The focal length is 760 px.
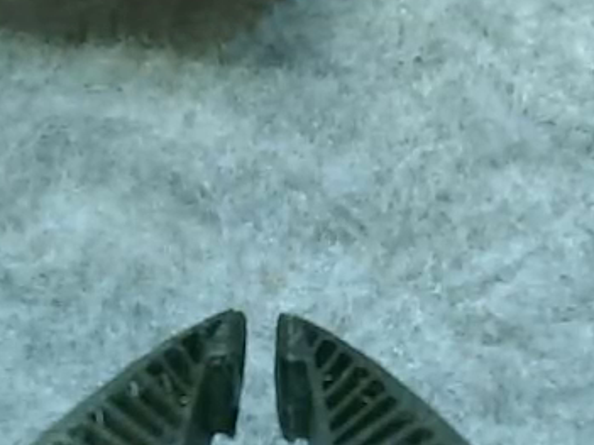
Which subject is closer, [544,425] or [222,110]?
[544,425]

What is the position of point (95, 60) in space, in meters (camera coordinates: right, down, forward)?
(-0.047, -0.038, 0.176)

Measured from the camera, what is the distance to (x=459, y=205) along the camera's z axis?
0.16m

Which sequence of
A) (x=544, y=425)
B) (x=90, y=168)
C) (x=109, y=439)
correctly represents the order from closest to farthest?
(x=109, y=439) < (x=544, y=425) < (x=90, y=168)

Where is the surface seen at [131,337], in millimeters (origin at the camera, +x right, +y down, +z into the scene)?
(-34, 24, 158)

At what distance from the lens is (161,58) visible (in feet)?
0.57

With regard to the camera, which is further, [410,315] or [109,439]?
[410,315]

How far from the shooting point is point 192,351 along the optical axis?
118 millimetres

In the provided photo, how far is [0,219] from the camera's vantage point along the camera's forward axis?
6.55 inches

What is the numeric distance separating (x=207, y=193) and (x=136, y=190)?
1.6cm

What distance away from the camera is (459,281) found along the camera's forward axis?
6.15 inches

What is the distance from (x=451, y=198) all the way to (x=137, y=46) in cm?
8.0

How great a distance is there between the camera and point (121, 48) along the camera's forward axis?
6.94 inches

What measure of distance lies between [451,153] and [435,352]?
1.68 inches

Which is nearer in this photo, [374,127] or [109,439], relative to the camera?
[109,439]

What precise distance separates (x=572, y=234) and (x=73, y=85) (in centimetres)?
11.5

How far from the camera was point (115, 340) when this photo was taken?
0.517 feet

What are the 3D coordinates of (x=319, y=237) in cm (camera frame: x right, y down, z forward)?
(0.5, 0.3, 16.1)

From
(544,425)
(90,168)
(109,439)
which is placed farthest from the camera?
(90,168)

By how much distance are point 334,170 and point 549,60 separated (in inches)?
2.14

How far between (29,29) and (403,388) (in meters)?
0.13

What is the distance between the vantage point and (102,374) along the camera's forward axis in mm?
156

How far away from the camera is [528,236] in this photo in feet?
0.52
